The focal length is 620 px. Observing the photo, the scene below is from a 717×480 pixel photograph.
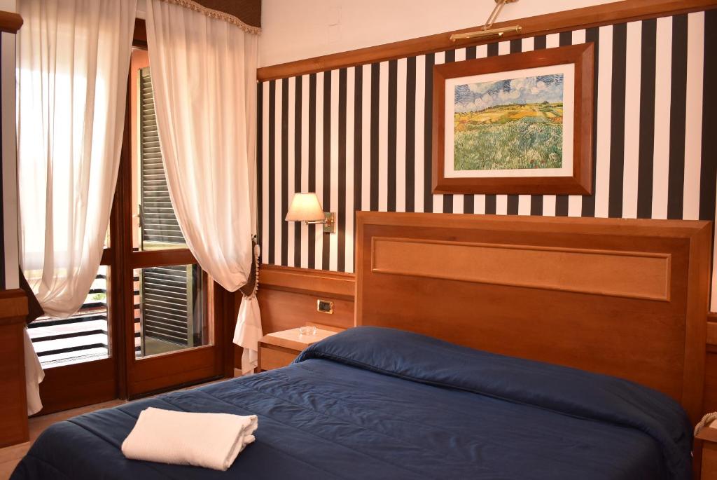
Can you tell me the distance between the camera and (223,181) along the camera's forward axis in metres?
4.18

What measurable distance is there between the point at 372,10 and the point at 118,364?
8.82ft

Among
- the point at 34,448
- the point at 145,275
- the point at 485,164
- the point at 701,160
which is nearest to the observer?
the point at 34,448

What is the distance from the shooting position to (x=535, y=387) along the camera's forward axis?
8.12ft

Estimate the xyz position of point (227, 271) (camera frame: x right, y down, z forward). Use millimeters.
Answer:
(-884, 213, 4207)

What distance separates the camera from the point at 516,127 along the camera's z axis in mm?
3090

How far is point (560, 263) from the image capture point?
115 inches

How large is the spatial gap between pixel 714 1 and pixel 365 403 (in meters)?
2.16

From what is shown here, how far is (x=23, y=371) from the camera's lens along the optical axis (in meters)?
3.14

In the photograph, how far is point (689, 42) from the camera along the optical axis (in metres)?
2.61

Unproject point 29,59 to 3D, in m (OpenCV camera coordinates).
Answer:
(-1.74, -0.96, 3.29)

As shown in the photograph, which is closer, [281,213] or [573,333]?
[573,333]

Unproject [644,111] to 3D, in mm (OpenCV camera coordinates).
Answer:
(1260, -568, 2738)

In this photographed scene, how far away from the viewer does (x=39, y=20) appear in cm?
331

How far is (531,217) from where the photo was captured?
3.04 meters

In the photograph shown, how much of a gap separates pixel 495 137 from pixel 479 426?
1524 mm

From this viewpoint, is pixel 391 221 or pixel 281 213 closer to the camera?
pixel 391 221

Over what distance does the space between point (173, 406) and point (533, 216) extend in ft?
6.11

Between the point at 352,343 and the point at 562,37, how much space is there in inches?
70.4

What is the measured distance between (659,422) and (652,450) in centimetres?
18

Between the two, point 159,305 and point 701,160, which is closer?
point 701,160

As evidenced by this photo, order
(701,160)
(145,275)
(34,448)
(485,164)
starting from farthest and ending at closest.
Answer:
(145,275) > (485,164) > (701,160) > (34,448)

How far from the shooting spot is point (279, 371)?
9.69 feet
